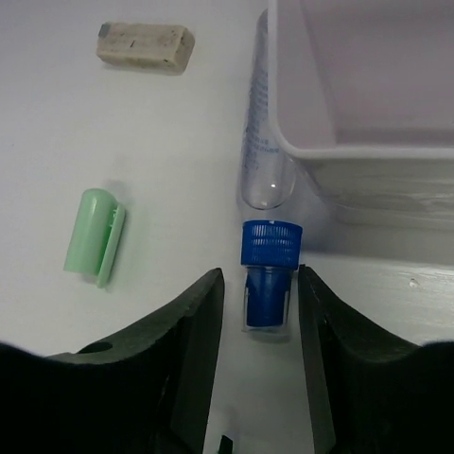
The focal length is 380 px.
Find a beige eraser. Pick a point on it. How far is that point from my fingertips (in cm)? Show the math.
Where the fingertips would meet: pixel (260, 278), depth ≈ 14.9 cm
Beige eraser: pixel (125, 44), depth ≈ 19.9 cm
Forward = object depth - fingertip depth = 19.9 - 14.9 = 5.0 cm
Right of the fingertips ≈ -7.4 cm
Down from the fingertips ≈ -11.9 cm
Distance = √(forward² + right² + down²) = √(5.0² + (-7.4)² + (-11.9)²) = 14.9 cm
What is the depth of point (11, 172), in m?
0.215
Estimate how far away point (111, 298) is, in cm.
17.5
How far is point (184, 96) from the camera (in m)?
0.190
